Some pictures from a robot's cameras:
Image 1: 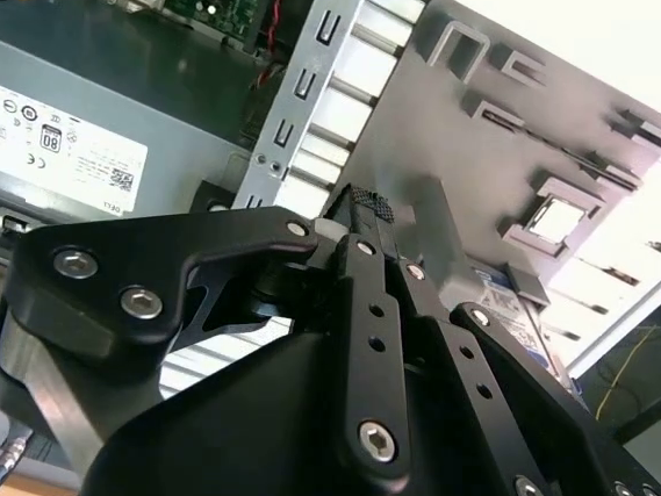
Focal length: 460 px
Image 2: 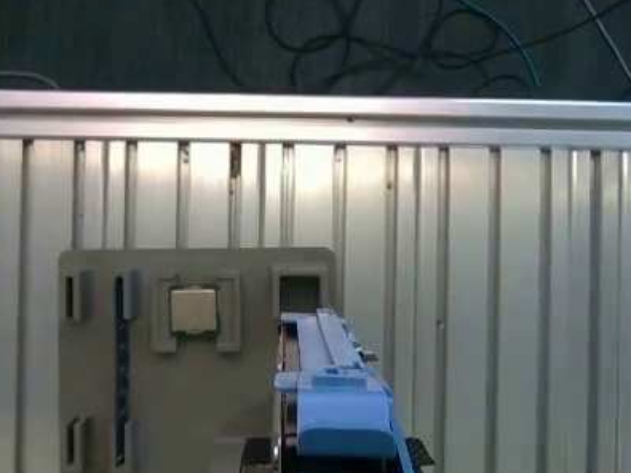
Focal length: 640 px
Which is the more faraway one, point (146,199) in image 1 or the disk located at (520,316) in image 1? The disk located at (520,316) in image 1 is the more distant one.
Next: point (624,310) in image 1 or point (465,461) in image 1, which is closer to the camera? Point (465,461) in image 1 is nearer.
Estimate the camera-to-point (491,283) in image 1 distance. That's 0.383 m.
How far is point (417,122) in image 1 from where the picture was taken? That's 0.349 m.
